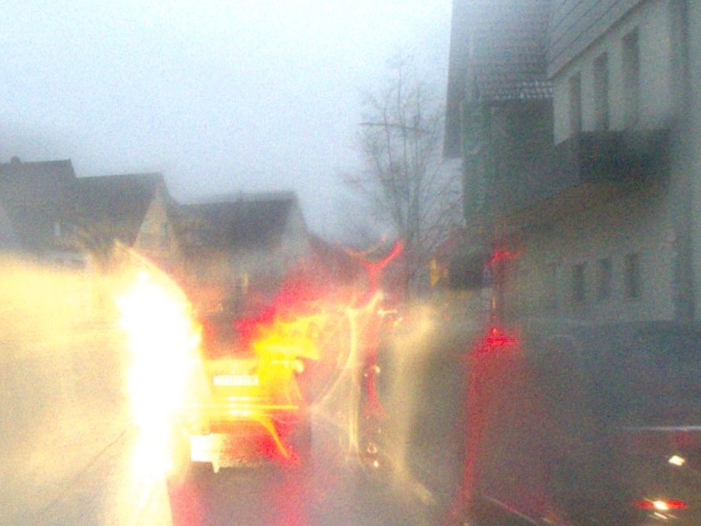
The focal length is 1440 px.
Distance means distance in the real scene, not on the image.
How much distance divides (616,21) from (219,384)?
9262 millimetres

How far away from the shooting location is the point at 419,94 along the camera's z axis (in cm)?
2531

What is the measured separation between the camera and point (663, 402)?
7715 millimetres

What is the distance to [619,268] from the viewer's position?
876 inches

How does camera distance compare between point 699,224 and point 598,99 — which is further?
point 598,99

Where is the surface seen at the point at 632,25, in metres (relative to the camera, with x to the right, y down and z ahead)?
(4.05, -3.26, 21.26)

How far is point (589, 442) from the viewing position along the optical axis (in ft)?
25.7

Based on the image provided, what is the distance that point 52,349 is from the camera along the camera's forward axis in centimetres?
3890

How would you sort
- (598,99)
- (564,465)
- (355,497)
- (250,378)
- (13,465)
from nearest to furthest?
(564,465)
(355,497)
(13,465)
(250,378)
(598,99)

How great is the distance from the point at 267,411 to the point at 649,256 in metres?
6.97

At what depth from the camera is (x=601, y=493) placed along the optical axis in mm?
7718

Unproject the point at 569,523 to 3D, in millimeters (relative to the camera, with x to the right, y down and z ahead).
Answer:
(1306, 1491, 8682)

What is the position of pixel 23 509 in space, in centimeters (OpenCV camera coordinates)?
(-267, 192, 1153)

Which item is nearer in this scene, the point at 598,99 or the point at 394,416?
the point at 394,416

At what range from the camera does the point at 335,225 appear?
81.1 ft

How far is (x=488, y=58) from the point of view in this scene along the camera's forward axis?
3732cm

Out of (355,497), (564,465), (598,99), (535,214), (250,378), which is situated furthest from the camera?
(535,214)

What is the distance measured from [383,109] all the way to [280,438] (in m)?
9.94

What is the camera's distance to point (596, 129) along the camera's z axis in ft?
77.4

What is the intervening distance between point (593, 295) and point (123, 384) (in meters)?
10.1

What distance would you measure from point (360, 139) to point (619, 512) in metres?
18.4

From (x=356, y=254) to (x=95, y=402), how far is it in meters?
9.81

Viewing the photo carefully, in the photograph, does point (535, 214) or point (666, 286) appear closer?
point (666, 286)
